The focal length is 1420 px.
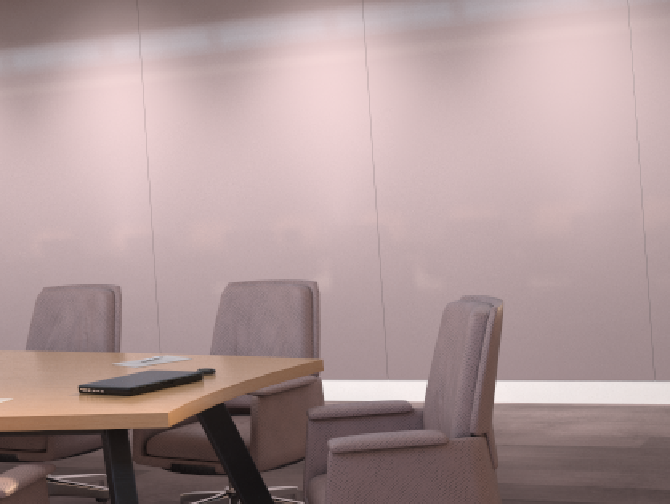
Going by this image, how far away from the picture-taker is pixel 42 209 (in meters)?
9.40

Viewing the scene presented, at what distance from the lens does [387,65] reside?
8313mm

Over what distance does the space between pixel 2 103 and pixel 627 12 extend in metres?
4.22

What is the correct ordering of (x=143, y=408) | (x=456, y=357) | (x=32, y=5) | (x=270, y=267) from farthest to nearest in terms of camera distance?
(x=32, y=5)
(x=270, y=267)
(x=456, y=357)
(x=143, y=408)

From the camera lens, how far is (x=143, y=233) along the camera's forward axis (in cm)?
909

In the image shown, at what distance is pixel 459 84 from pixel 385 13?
62cm

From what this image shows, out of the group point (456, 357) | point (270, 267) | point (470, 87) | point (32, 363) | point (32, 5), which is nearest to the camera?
point (456, 357)

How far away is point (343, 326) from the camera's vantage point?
856cm

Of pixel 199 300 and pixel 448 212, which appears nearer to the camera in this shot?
pixel 448 212

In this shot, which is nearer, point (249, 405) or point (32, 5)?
point (249, 405)

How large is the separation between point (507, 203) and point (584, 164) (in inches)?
19.4

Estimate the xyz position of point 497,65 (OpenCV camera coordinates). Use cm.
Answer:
(92, -106, 804)

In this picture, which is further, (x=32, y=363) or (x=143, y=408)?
(x=32, y=363)

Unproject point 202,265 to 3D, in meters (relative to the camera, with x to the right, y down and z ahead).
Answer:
(-0.83, 0.08, 8.92)

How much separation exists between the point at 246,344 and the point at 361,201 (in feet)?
9.67

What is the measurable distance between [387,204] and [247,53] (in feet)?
4.25

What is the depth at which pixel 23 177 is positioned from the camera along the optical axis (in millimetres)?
9439

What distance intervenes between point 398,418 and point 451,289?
3.72 metres

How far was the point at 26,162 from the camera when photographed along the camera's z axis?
9422 millimetres

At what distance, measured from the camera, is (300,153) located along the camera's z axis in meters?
8.59

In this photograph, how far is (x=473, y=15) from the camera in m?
8.08

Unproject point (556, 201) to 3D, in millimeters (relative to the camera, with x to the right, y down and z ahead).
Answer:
(1233, -284, 7962)

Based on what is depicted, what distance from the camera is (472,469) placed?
405 centimetres
